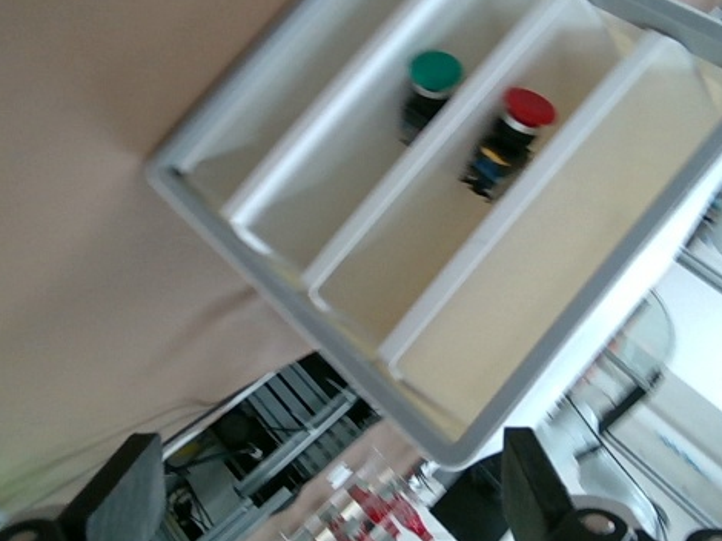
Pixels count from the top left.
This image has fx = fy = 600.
Q1. Can you confirm the green-capped button located at (x=424, y=94) lies to the right of the end effector? Reply YES or NO.
A1. YES

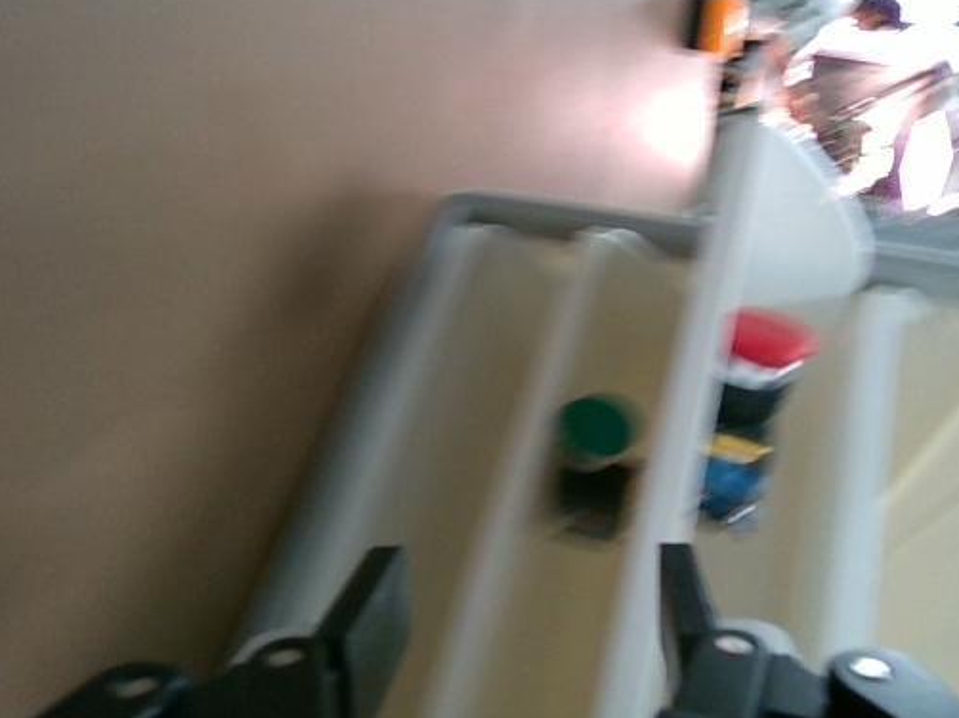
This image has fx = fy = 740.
Q2. Can you confirm the drawer located at (x=499, y=409) lies to the right of the end effector? Reply YES or NO.
A2. NO

